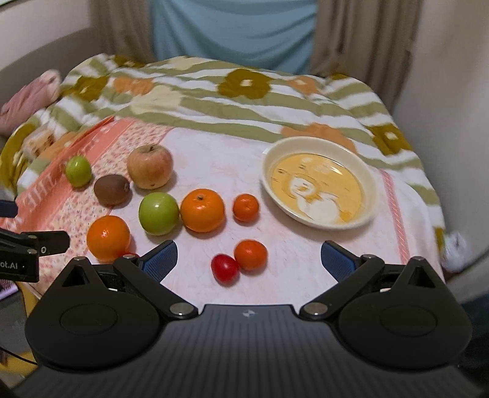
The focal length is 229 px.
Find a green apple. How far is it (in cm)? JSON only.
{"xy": [158, 212], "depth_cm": 25.9}
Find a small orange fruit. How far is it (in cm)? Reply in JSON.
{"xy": [250, 255], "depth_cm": 24.9}
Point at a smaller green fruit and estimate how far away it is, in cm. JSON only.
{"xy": [79, 171], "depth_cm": 30.4}
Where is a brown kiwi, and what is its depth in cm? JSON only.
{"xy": [111, 190], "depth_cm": 29.2}
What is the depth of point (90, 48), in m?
1.05
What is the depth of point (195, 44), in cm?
133.9
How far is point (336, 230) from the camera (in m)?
0.31
